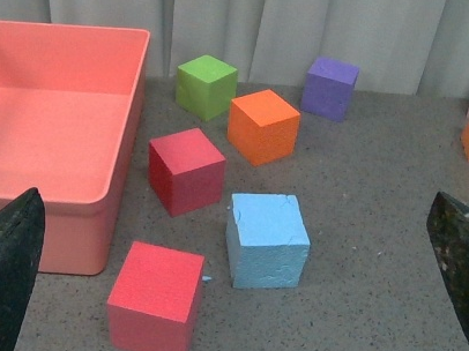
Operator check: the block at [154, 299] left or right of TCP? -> Left.
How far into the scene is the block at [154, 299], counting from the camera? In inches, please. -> ~13.1 inches.
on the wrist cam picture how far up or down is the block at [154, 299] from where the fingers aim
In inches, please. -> 8.3 inches down.
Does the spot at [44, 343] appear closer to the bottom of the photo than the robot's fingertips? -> Yes.
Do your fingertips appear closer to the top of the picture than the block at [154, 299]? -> Yes.
